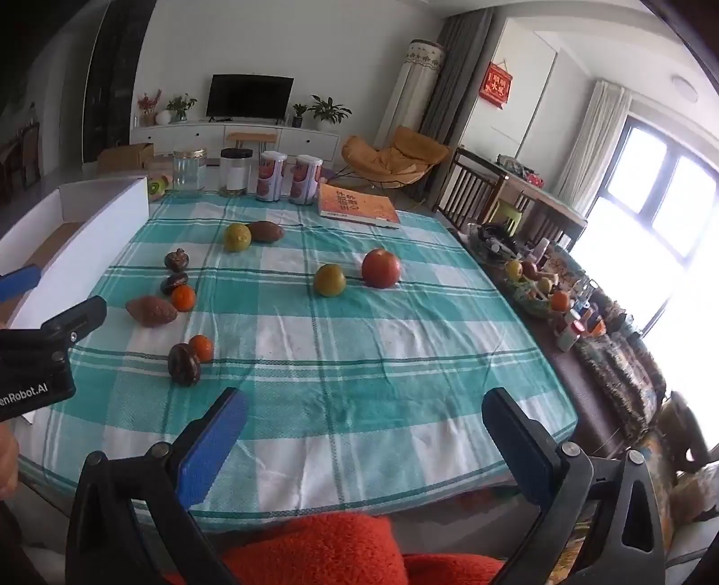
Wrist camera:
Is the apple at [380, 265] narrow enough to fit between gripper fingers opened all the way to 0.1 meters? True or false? true
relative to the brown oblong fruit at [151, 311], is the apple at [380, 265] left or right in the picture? right
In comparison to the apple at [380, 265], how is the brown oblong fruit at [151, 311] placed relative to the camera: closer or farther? closer
